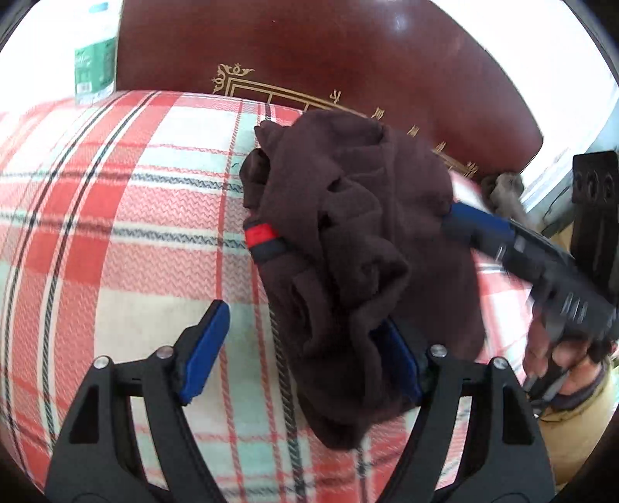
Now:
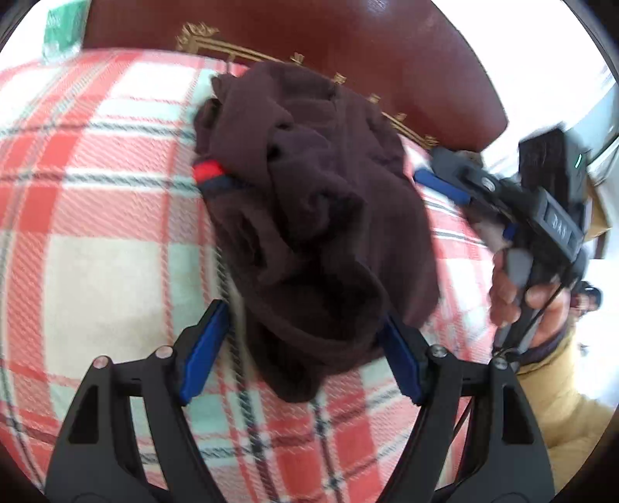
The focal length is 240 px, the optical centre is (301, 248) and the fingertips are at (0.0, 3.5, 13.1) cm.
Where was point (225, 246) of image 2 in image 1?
[276, 312]
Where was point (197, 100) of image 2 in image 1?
[240, 148]
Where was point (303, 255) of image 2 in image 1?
[350, 317]
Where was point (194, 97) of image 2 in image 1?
[237, 145]
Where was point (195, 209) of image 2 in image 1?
[248, 267]
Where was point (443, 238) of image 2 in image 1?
[490, 273]
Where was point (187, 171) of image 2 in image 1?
[236, 227]
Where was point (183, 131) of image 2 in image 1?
[230, 184]
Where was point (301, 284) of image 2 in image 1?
[345, 345]
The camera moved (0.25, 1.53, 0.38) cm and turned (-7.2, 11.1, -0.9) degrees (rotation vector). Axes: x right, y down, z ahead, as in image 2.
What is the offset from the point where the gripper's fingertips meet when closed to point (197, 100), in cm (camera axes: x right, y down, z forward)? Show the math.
In image 1: (240, 148)
Lens distortion: too large to triangulate
Estimated depth: about 15.9 cm
Right of the camera: about -8.8 cm
Down from the camera: about -12.5 cm
From the fingertips = (right, down, depth) - fingertips = (-8.8, -12.5, 15.9) - (0.0, 3.5, 13.1) = (-8.8, -16.0, 2.8) cm
Between the fingers? no
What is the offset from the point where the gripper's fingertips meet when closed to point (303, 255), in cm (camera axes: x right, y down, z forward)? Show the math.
In image 1: (350, 317)
Lens distortion: small
With the camera's turn undone = (350, 317) rotated by (7.2, -11.1, 0.9) degrees = (301, 285)
Parallax in y = 285 - 255 = 30 px
Pixels from centre = 285 - 248 = 37 px
Depth = (focal length * move down - pixels from centre * move ahead) / parallax = (240 * 1.53 - 37 * 0.38) / 30 = (367.2 - 14.06) / 30 = 353.14 / 30 = 11.8 cm
Right of the camera = (x - centre x) * depth / focal length = (303 - 301) * 11.8 / 240 = 0.1 cm
Down from the camera = (y - centre y) * depth / focal length = (255 - 248) * 11.8 / 240 = 0.3 cm
From the fingertips = (right, down, depth) - fingertips = (0.1, 0.3, 11.8) - (0.0, 3.5, 13.1) = (0.1, -3.2, -1.3) cm
Between the fingers? no
